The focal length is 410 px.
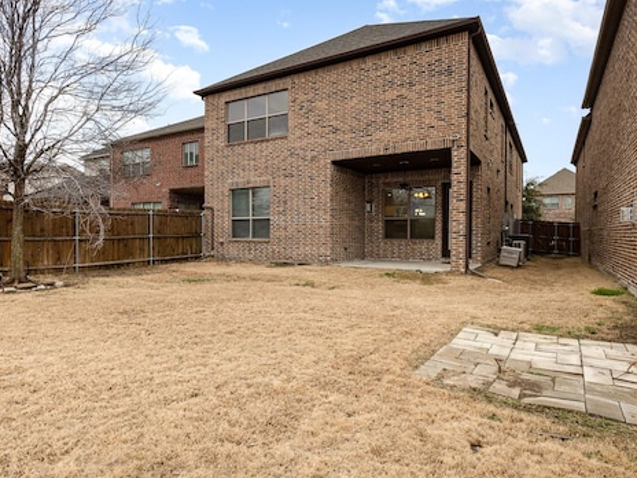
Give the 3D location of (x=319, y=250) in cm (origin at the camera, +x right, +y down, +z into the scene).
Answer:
(-2, 34, 1231)

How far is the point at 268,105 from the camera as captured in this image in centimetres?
1333

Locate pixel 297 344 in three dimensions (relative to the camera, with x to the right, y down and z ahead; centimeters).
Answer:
(-22, 104, 410)

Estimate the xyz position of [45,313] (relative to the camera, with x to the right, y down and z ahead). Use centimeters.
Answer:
(-373, 102, 537)

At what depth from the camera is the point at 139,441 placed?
7.05 feet

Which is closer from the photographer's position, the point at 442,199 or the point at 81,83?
the point at 81,83

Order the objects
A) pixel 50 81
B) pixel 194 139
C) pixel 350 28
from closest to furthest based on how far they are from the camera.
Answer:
pixel 50 81 < pixel 350 28 < pixel 194 139

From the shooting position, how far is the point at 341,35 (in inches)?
573

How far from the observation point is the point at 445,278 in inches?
383

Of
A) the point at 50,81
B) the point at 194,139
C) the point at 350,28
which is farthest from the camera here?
the point at 194,139

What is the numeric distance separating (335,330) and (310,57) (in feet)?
34.5

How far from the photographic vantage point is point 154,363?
343 cm

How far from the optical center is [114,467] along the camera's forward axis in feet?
6.26

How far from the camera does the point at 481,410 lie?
2.73m

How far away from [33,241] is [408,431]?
34.9ft

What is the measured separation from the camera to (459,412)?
8.73ft

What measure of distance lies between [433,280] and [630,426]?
681 cm

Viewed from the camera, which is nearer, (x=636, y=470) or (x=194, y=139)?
(x=636, y=470)

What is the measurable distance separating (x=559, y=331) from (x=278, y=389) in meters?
3.66

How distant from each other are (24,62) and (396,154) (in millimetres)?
8654

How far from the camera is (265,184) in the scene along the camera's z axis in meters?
13.3

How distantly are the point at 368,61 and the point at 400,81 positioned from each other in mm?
1185

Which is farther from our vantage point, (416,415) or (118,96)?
(118,96)
